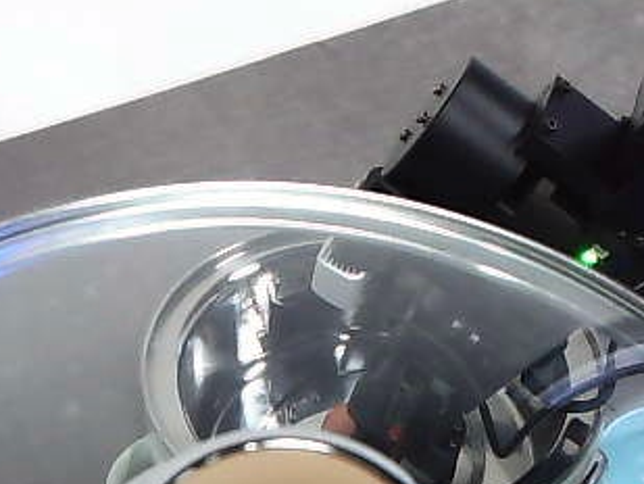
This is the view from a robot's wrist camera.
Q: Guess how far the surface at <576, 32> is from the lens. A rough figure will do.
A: 99 centimeters
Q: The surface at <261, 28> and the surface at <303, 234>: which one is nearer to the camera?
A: the surface at <303, 234>
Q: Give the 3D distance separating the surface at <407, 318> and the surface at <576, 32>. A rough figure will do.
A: 83 centimeters
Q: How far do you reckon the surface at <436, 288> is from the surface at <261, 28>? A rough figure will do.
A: 78 centimeters
